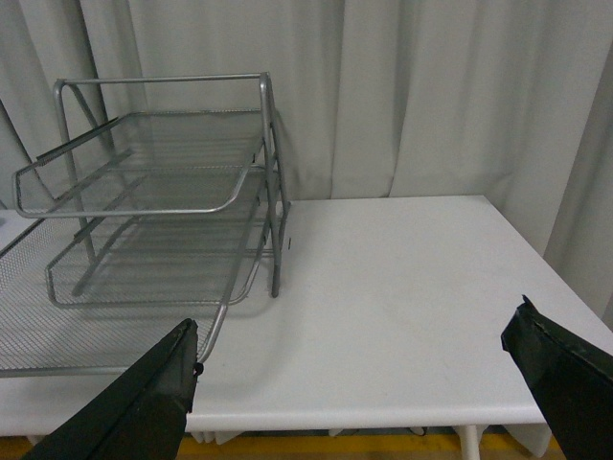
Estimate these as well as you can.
(1) Would you say point 512,103 lies more than 50 cm from where the camera is? Return a boolean.
Solution: true
(2) What's the camera's distance to point 203,18? Tell me briefly.
Solution: The camera is 57.1 cm from point 203,18.
(3) Compared with point 590,395, is point 447,129 closer to the camera? Return a boolean.
Solution: false
(4) what depth is point 359,137 at
Tell me briefly.
Solution: Approximately 67.3 cm.
(5) Depth of point 245,339 from the viewer? Tell me briefly.
Solution: Depth: 44.8 cm.
(6) In this picture, how far from the camera is point 423,405? Tell me briefly.
Solution: It's about 36.7 cm away.
(7) Based on this photo, what's the distance between point 447,129 and point 512,103? Tell me briefly.
Solution: Approximately 11.3 cm.
